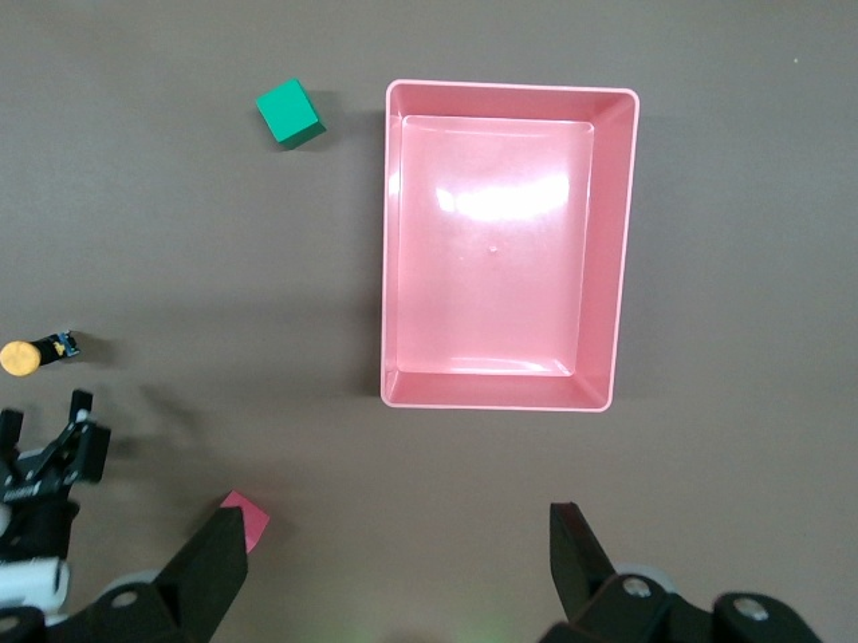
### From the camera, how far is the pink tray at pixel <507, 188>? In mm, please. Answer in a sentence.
Seen from the camera, the pink tray at pixel <507, 188> lies at a depth of 595 mm.

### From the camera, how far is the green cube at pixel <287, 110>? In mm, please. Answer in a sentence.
Seen from the camera, the green cube at pixel <287, 110> lies at a depth of 532 mm.

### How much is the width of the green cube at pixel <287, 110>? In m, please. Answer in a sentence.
The physical width of the green cube at pixel <287, 110> comes out to 0.050 m.

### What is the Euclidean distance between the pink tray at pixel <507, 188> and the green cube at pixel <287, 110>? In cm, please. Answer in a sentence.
The 3D distance between the pink tray at pixel <507, 188> and the green cube at pixel <287, 110> comes to 25.2 cm.

